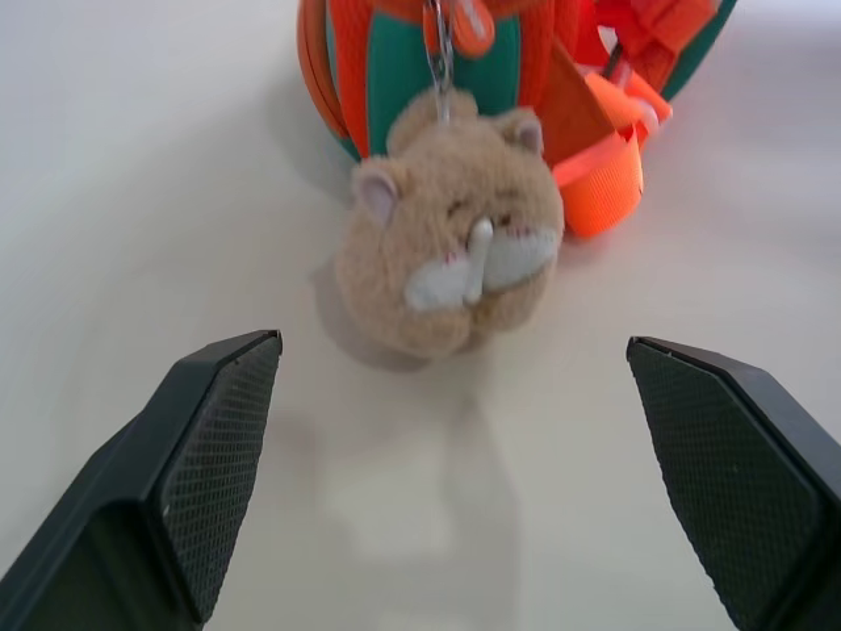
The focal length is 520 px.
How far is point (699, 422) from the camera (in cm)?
8.0
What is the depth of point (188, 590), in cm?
6.4
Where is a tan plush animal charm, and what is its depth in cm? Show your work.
Location: (447, 242)
Edge pixels: (420, 358), (480, 115)
Apparent span = sqrt((480 - 420)^2 + (358 - 115)^2) = 250 px
Physical span: about 7.2 cm
Distance from the camera = focal length * physical span / apparent span = 520 * 7.2 / 250 = 15.0 cm
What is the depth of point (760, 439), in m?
0.07
